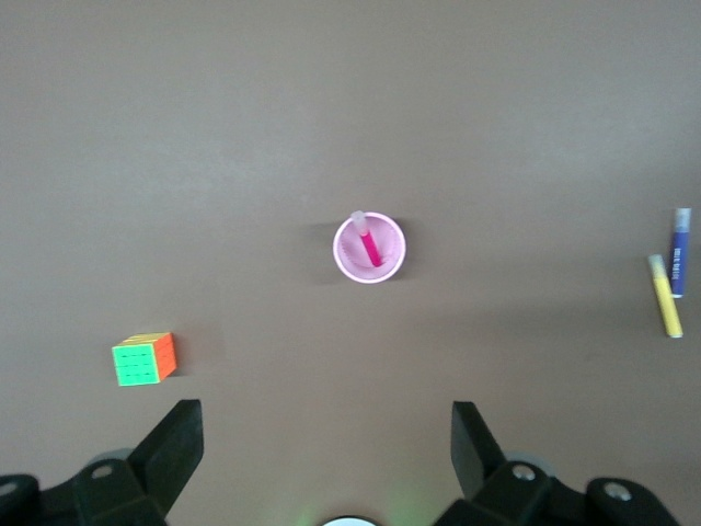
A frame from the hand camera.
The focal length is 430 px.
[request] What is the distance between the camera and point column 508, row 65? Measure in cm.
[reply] 59.1 centimeters.
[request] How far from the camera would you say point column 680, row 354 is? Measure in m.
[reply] 0.643 meters.
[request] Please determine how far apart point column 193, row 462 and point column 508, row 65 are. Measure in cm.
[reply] 63.0 centimeters.
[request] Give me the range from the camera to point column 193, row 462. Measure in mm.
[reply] 143 millimeters.
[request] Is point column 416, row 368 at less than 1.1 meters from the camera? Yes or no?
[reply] Yes.
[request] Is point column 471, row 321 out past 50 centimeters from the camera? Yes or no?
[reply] Yes.
